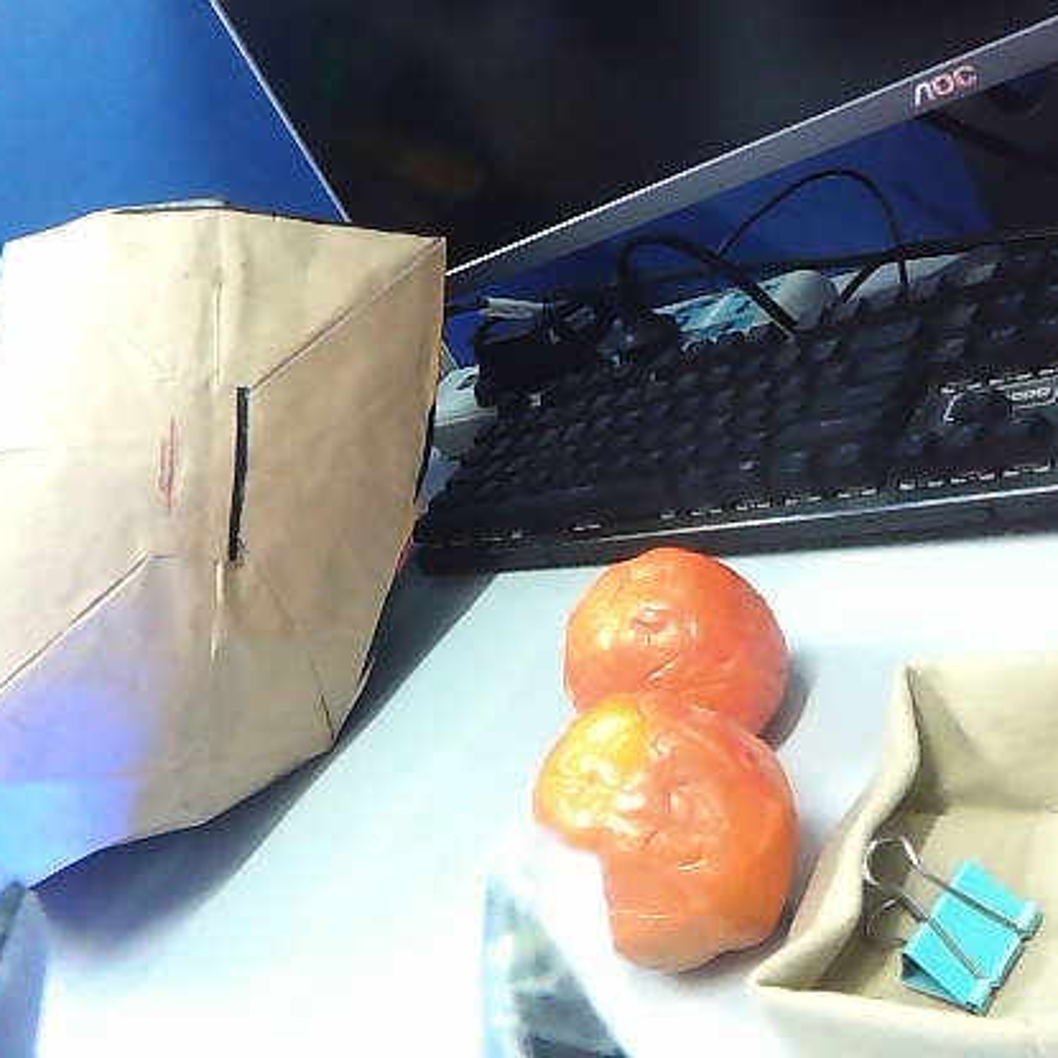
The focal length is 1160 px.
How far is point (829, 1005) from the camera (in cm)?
25.3
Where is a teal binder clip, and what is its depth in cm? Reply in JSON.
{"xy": [967, 944], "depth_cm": 28.5}
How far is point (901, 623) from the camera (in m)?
0.418
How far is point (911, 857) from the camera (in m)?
0.311
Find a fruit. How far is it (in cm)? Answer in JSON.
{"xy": [666, 623], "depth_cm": 38.7}
